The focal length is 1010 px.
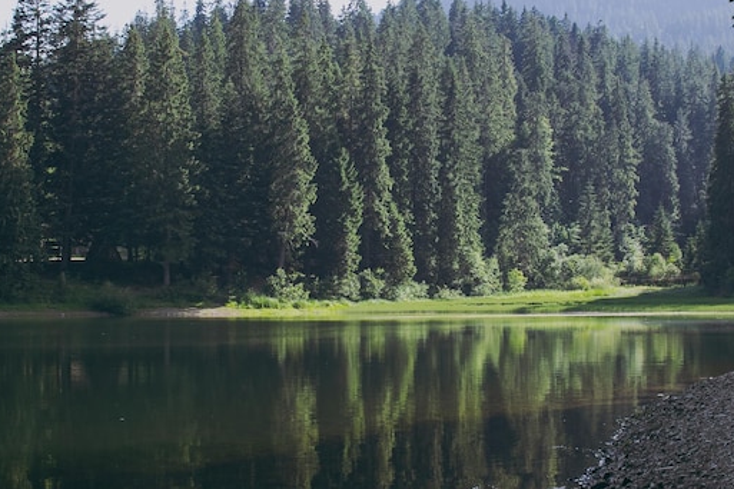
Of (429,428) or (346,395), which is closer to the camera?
(429,428)

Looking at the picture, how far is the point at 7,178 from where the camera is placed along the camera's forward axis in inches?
2907

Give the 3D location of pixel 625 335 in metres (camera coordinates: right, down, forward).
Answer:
(14.26, 5.00, 56.09)

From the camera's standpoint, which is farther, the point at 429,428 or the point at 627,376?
the point at 627,376

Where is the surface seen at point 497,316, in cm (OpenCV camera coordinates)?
(993, 551, 7756)

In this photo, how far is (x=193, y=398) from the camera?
31104mm

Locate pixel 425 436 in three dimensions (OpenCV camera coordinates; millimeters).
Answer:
(1408, 4623, 24406)

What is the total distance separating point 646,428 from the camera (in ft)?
80.9

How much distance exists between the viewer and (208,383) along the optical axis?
3439 cm

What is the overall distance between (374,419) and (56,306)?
50.0 metres

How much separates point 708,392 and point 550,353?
17.2 m

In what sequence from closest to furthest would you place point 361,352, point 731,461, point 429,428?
point 731,461, point 429,428, point 361,352

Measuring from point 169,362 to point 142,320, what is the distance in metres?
28.4

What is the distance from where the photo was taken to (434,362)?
41319 mm

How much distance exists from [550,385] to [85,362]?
61.0 ft

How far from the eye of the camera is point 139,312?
7372 cm

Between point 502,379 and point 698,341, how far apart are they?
19.3 metres

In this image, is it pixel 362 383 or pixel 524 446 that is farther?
pixel 362 383

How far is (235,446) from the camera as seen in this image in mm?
23184

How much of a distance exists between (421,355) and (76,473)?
2561 cm

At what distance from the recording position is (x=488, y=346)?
49.1 meters

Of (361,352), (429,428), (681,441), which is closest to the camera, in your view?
(681,441)

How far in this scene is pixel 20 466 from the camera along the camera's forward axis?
825 inches
